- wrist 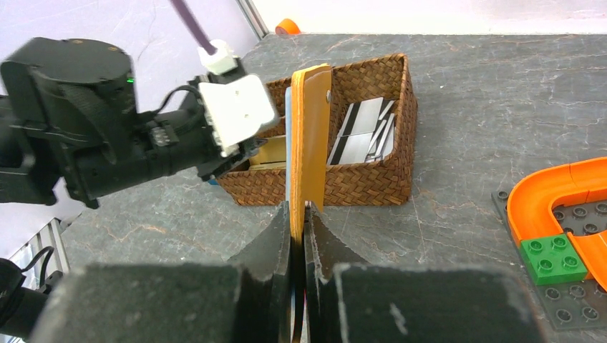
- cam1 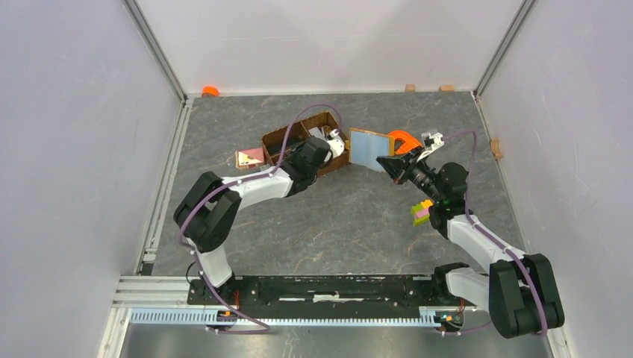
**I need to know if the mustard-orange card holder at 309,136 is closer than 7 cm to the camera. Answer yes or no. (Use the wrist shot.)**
No

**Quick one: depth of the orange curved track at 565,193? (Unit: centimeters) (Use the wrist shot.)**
26.2 cm

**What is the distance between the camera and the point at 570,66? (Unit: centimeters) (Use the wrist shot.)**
37.2 cm

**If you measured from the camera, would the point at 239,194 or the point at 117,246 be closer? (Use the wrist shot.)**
The point at 239,194

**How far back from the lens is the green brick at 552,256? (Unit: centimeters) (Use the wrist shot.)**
23.8 cm

